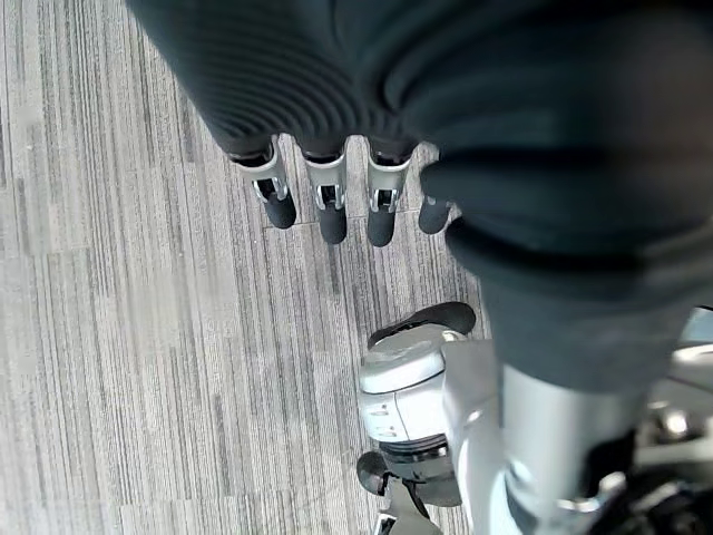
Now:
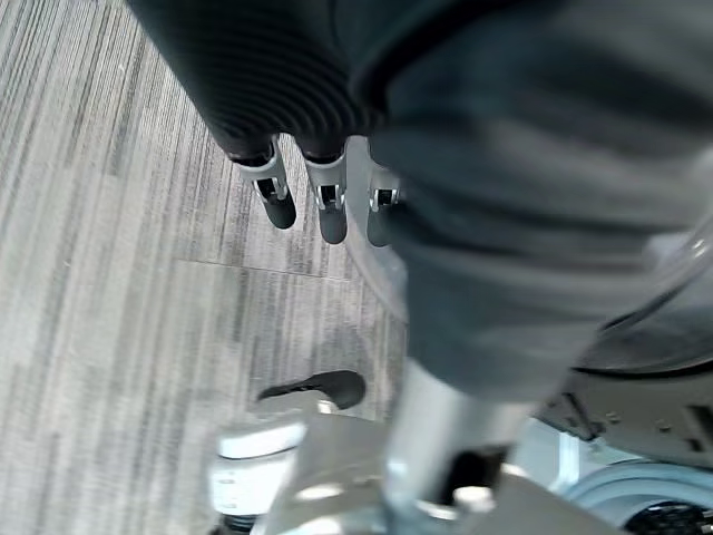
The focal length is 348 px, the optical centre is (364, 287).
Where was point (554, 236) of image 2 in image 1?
moved
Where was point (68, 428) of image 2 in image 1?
[225, 390]
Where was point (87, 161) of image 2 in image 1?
[165, 156]
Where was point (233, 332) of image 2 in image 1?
[332, 285]
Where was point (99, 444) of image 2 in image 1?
[251, 398]
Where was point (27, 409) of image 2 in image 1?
[189, 380]
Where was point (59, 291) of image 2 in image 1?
[182, 279]
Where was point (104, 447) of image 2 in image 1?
[255, 401]
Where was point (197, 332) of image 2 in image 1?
[302, 291]
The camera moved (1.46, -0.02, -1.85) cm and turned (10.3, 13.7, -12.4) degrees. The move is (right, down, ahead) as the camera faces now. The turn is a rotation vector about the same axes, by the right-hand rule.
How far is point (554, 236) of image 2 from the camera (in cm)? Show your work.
Match in image 1: it moved, so can't triangulate
Estimated depth: about 6.6 cm
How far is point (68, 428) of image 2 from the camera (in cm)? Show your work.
Match in image 1: (225, 390)
Lens distortion: small
Corrected for the turn = (225, 390) rotated by (-10.3, -13.7, 12.4) degrees = (69, 434)
Disparity in y = 434 - 428 = 6 px, too small to triangulate
Estimated depth: about 49.3 cm
